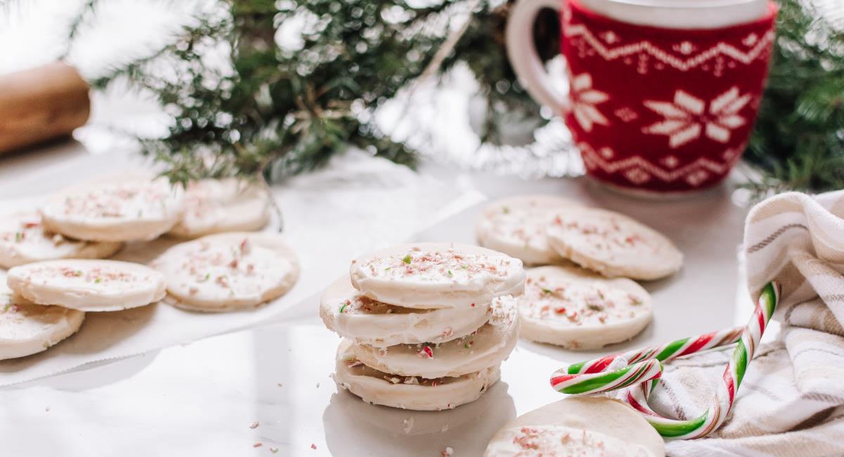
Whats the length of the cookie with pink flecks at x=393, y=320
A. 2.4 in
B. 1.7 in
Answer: A
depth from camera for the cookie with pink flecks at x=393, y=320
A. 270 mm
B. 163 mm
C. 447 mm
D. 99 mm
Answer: C
